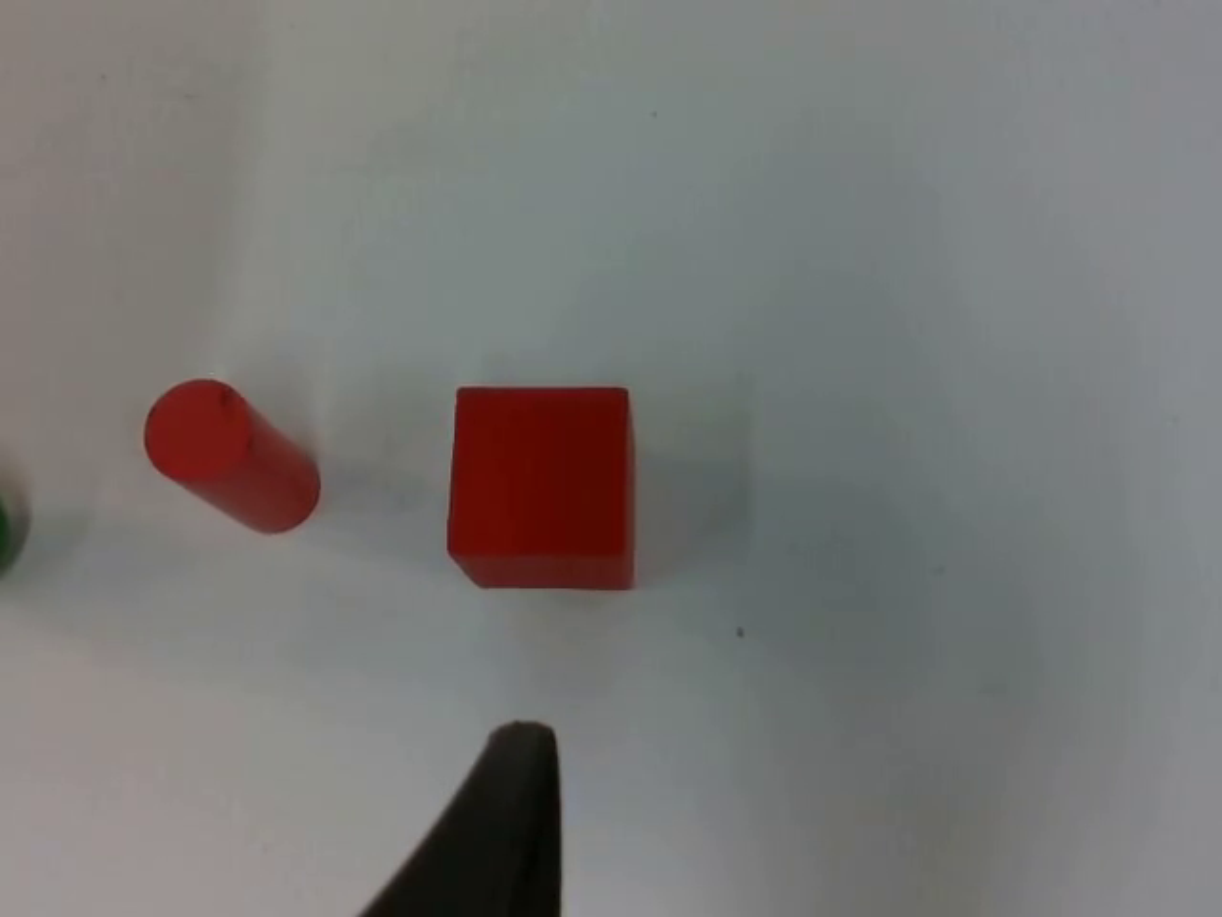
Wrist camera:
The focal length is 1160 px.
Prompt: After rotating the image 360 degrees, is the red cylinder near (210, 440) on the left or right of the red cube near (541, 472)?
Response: left

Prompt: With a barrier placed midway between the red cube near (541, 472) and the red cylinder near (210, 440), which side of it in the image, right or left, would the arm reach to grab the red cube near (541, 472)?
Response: right

